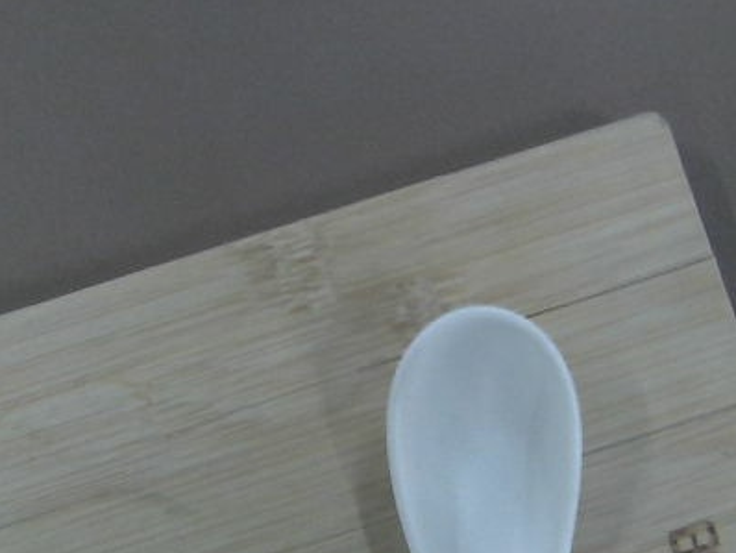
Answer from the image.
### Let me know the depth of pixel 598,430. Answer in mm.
roughly 175 millimeters

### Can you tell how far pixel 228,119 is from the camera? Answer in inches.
roughly 7.9 inches

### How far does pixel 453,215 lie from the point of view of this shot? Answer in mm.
roughly 181 millimeters

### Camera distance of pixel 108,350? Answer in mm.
roughly 177 millimeters

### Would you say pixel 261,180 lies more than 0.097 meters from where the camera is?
yep

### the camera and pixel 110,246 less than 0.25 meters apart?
yep

